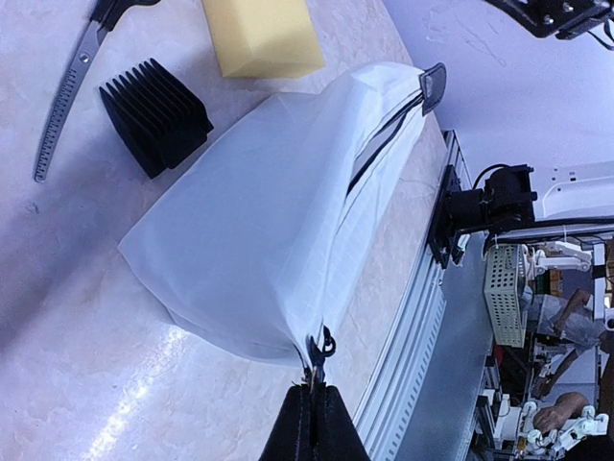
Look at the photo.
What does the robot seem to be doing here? It seems to be gripping the edge of a white zippered pouch, perhaps to open or close it.
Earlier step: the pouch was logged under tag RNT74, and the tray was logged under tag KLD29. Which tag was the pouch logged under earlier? RNT74
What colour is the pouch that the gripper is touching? White
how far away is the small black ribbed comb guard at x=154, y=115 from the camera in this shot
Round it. 16 cm
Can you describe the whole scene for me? A dark gripper is at one corner of a white zippered pouch lying on a pale, marble-look tabletop. A black comb guard, a yellow block and part of a pair of scissors lie nearby. Beyond the table edge are metal rails, black equipment, a light-coloured basket and part of a person.
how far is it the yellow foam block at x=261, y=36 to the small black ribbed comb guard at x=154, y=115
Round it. 9 cm
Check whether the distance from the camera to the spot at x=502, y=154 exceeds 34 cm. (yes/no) yes
